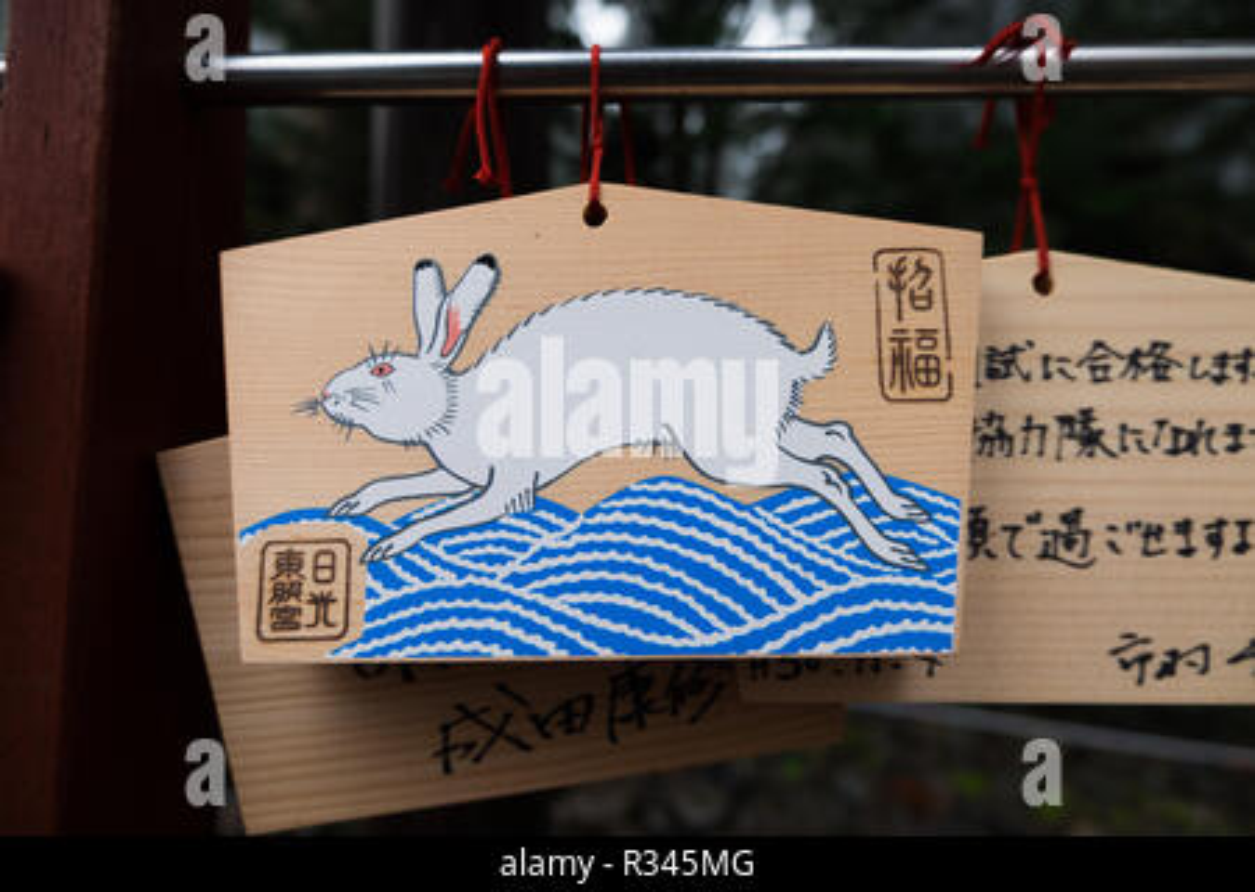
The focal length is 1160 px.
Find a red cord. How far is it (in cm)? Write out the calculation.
Position in the image: (1024, 140)
Endpoints: (1016, 23), (1041, 291)
Span in the image = √((1041 - 1016)² + (291 - 23)²) = 269 px
True span ≈ 5.3 cm
Depth = focal length × true span / span in the image = 1160 × 5.3 / 269 = 22.9 cm
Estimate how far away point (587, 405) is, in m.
0.210
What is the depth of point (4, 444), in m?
0.213
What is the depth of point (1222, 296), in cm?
22.1
